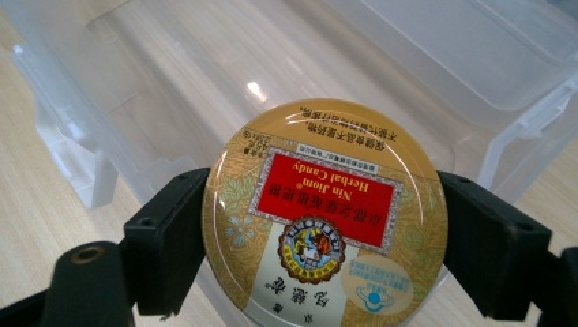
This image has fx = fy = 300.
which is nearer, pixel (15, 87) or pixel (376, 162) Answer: Pixel (376, 162).
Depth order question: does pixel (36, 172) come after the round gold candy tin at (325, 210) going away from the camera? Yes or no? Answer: Yes.
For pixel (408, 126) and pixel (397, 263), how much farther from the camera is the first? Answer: 160 millimetres.
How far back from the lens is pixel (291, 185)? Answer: 79 millimetres.
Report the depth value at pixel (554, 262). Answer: 62 millimetres.
